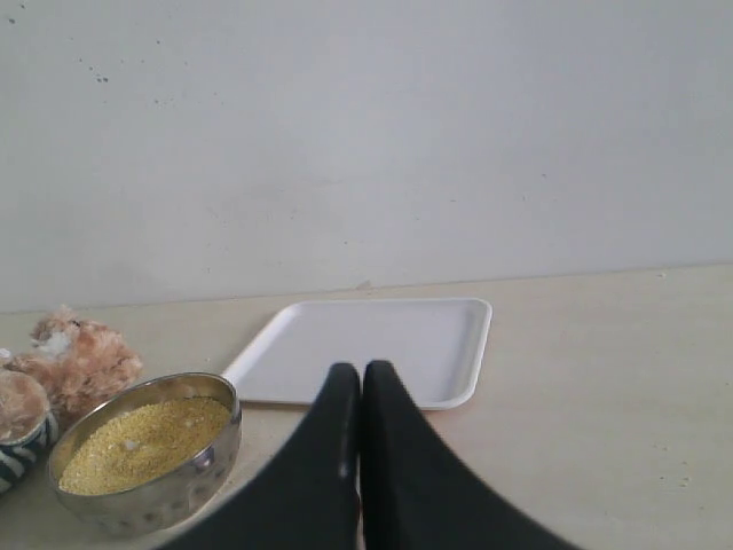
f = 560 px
Q: what sideways move puts the gripper in line with the bowl @ (151, 507)? Answer in a sentence.
A: I'd say 13.8 centimeters to the left.
Q: Along the gripper's axis, how far is the bowl @ (151, 507) ahead of the jaws? Tell me briefly.
A: The bowl @ (151, 507): 19.5 centimeters.
